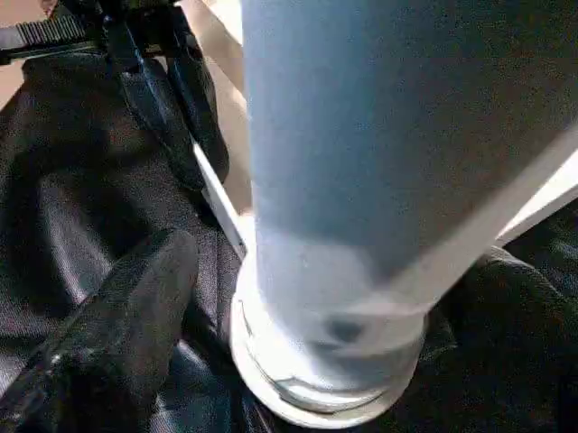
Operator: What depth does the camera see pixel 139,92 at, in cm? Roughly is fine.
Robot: It's roughly 17 centimeters from the lens.
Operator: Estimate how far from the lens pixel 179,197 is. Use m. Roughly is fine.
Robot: Roughly 0.21 meters.
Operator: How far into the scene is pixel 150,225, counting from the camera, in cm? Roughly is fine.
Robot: Somewhere near 20 centimeters.
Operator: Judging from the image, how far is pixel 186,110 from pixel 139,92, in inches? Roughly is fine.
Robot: They're about 1 inch apart.
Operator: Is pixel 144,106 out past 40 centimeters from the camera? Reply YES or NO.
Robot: NO.
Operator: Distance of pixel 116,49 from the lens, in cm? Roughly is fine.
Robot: Approximately 17 centimeters.
